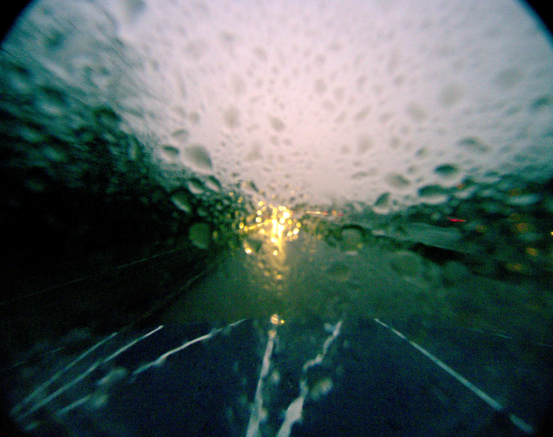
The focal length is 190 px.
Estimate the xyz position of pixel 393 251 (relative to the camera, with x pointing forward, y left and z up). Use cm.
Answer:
(958, -573, -153)

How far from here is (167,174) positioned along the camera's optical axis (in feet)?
64.5

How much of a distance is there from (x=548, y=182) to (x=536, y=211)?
12276mm

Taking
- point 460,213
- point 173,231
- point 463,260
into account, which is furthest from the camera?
point 460,213

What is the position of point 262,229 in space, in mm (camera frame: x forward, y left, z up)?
(30360, 2342, -1297)

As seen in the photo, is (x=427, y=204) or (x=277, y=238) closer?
(x=277, y=238)

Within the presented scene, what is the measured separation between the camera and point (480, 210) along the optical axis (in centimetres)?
3547

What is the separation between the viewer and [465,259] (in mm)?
7385

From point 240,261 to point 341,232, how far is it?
1568 cm

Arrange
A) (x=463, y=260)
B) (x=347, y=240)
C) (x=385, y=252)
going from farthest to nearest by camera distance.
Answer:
(x=347, y=240) → (x=385, y=252) → (x=463, y=260)

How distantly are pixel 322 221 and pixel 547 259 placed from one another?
31.8 meters

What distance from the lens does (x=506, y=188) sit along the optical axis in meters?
32.9

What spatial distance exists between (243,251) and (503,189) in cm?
4712

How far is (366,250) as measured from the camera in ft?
33.8

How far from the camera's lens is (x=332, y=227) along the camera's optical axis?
27.9 m

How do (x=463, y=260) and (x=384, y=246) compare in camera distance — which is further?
(x=384, y=246)

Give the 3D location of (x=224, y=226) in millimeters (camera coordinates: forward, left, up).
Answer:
(29379, 7952, -875)

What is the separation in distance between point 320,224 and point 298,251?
1109 inches

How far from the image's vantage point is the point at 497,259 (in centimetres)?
755

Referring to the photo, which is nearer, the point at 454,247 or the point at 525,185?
the point at 454,247

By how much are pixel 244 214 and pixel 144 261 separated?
60.0 metres

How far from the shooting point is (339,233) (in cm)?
2070

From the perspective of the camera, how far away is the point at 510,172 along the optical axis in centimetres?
3780
